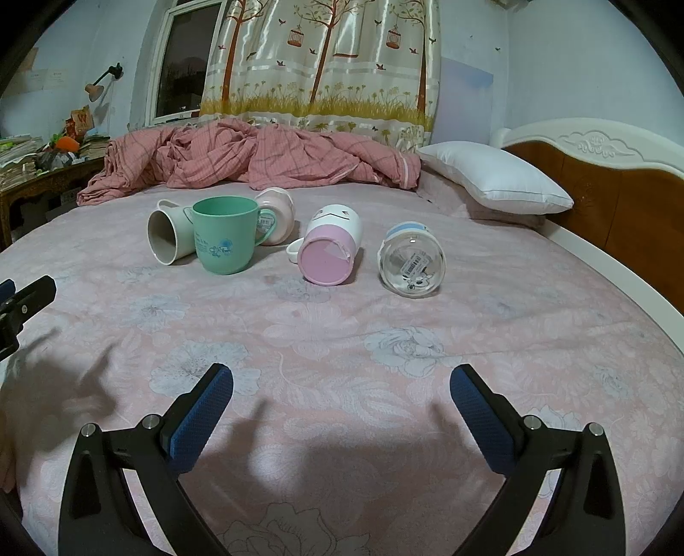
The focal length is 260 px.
Q1. What distance is the white mug at column 165, row 238 from the camera at, in cm? Digits only.
A1. 33.8

Q2. What distance is the green cup at column 225, row 240 from the camera at, in cm? Digits only.
A2. 29.0

Q3. What distance is the surface at column 267, row 216 from the camera at, in cm? Digits only.
A3. 35.5

Q4. What distance is the surface at column 446, row 207 from the camera at, in cm? Digits only.
A4. 82.7

Q5. What distance is the surface at column 470, row 117 from the camera at, in cm? Digits only.
A5. 105.2

